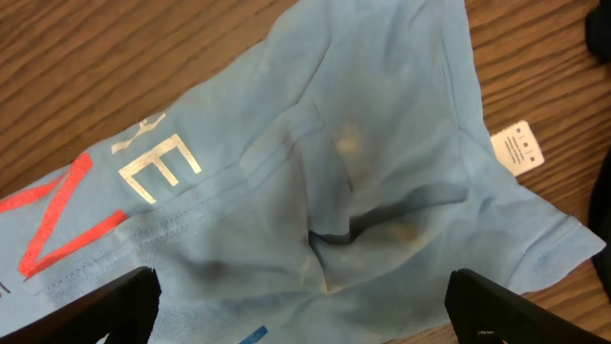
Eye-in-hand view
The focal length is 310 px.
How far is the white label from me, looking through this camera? 16.9 cm
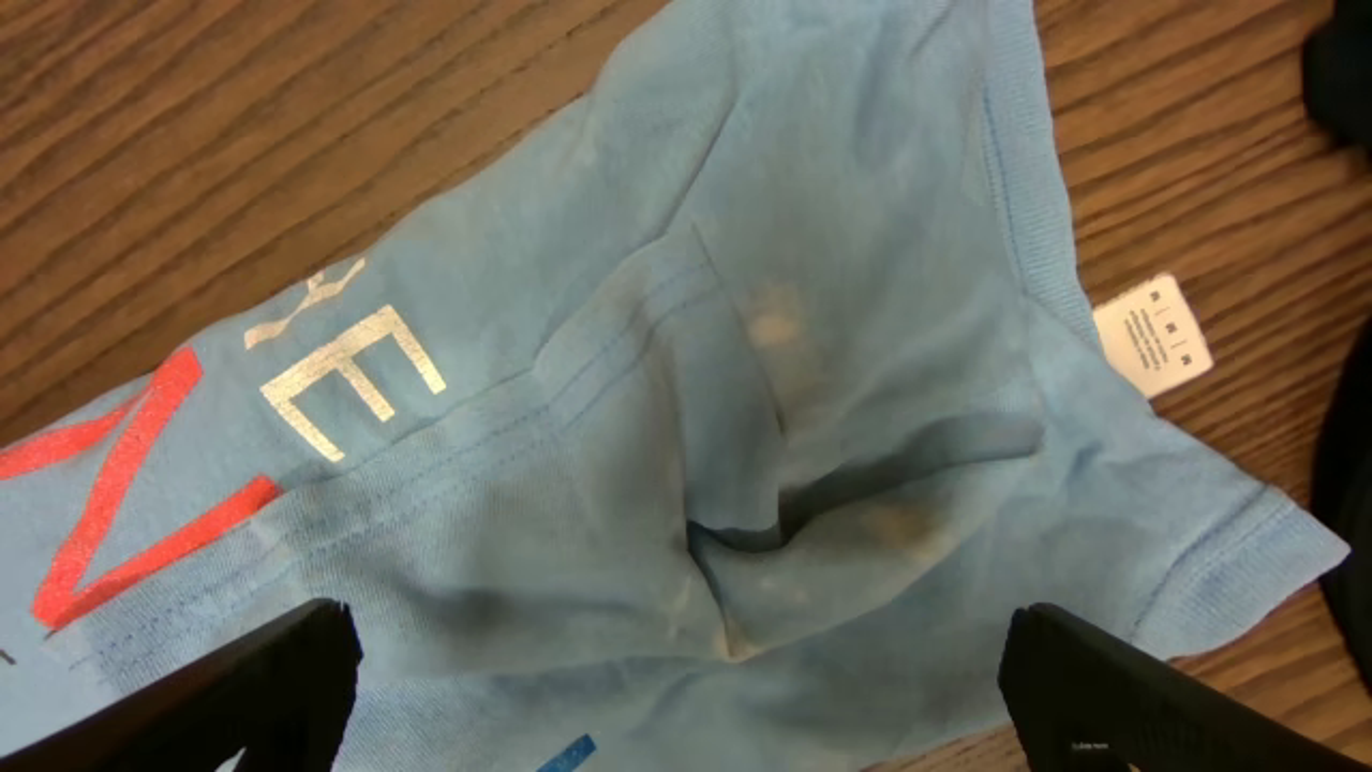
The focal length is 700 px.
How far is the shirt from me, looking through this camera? 15.9 cm
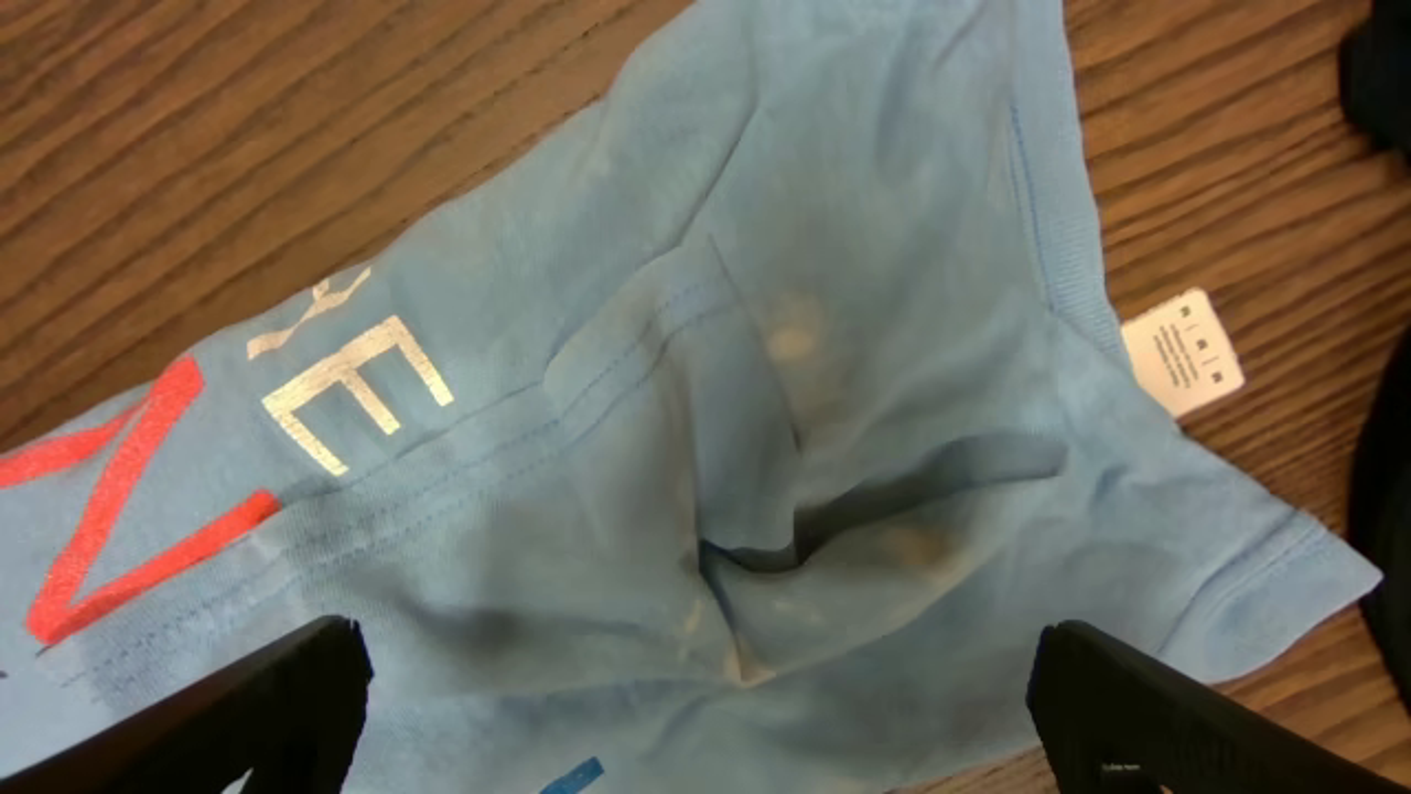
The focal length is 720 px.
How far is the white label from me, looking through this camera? 17.0 cm
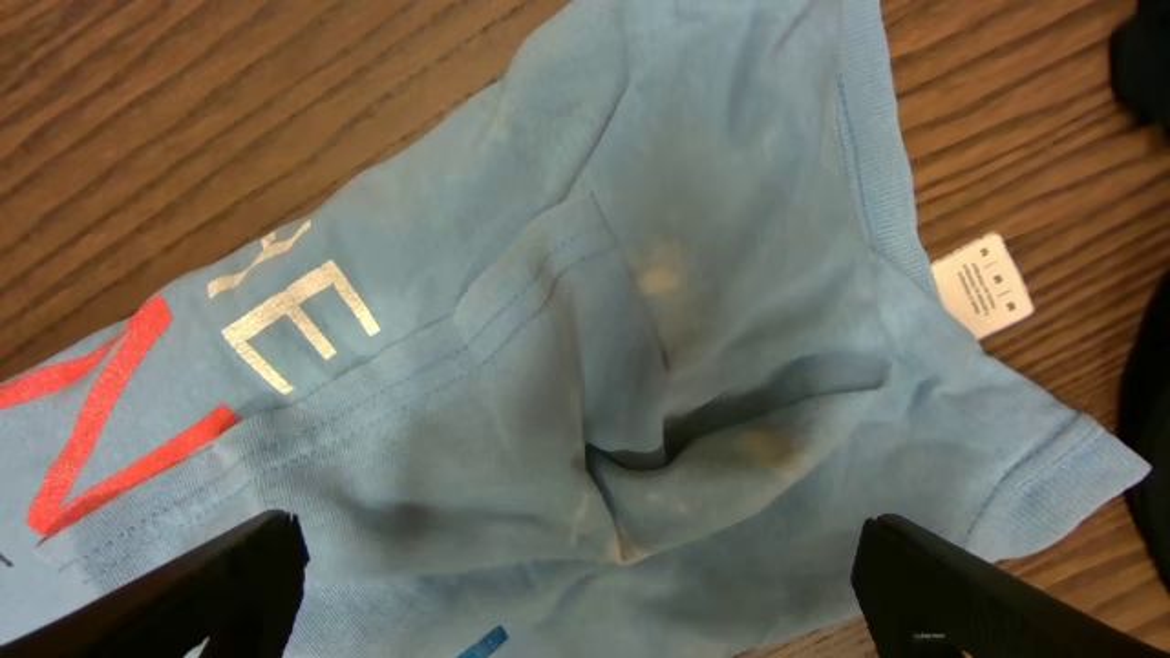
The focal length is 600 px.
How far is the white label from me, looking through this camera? 17.0 cm
